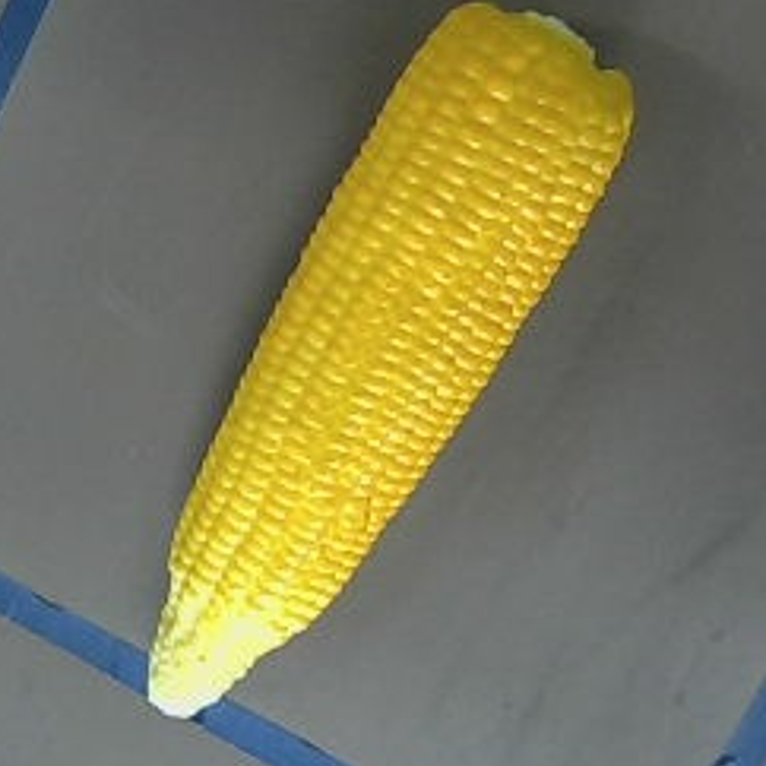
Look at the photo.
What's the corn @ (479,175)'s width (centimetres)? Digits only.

4.7

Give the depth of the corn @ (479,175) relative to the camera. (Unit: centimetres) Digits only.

30.5

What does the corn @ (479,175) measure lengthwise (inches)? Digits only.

7.2

